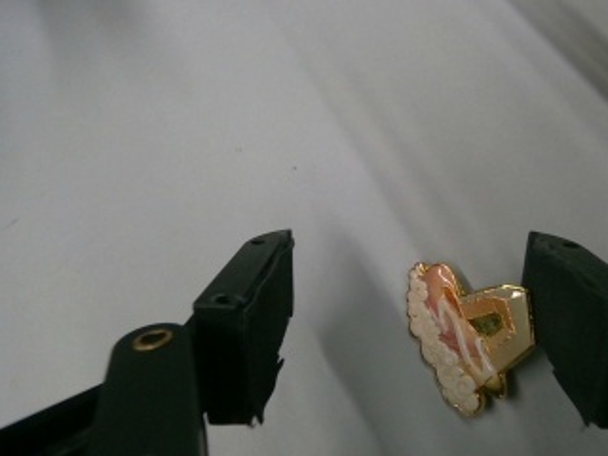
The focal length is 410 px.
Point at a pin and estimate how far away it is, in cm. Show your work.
Position in the image: (472, 327)
Opposite edges: (470, 293), (470, 415)
Span in pixels = 415 − 293 = 122 px
Actual span ≈ 2.9 cm
Distance = focal length × actual span ÷ span in pixels = 410 × 2.9 ÷ 122 = 9.7 cm
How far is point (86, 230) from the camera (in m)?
0.141
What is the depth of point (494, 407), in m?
0.100
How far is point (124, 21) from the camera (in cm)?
17.3
